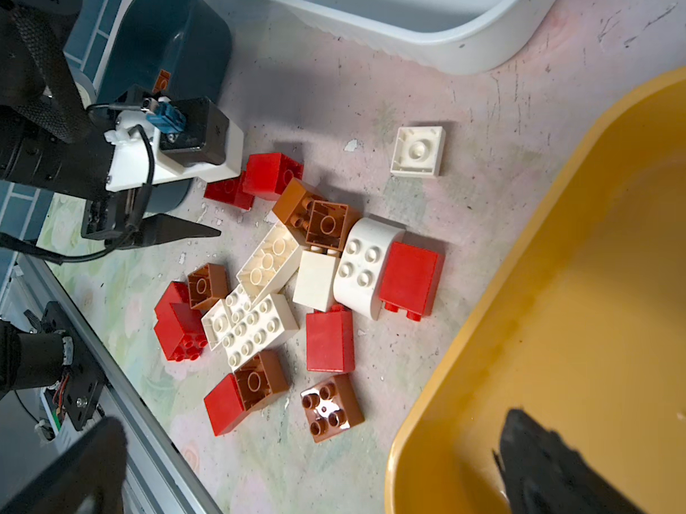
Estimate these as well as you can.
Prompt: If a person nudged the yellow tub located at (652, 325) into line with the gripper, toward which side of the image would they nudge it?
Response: Left.

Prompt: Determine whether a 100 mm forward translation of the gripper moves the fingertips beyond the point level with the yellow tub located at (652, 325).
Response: Yes.

